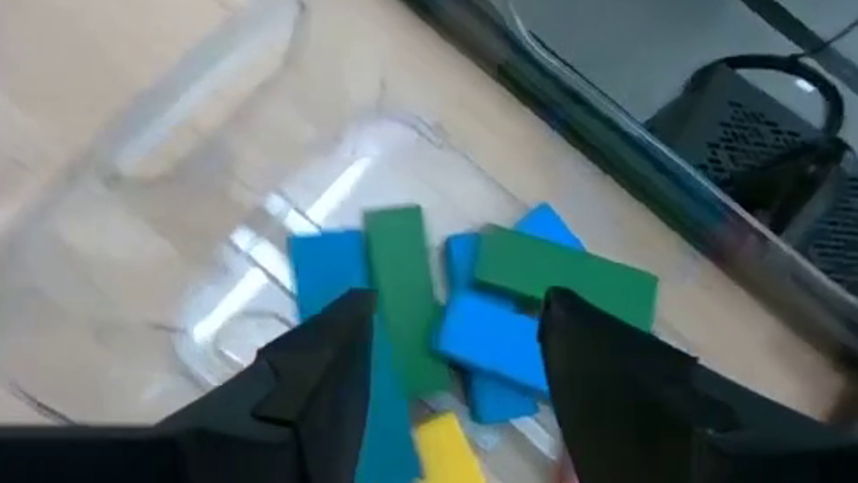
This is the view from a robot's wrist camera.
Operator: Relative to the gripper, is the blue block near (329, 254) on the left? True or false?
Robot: true
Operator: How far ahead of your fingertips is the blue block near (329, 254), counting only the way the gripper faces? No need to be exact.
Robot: Approx. 11 centimetres.
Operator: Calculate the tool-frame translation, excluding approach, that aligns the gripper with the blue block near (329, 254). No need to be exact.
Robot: Left: 4 centimetres / down: 4 centimetres.
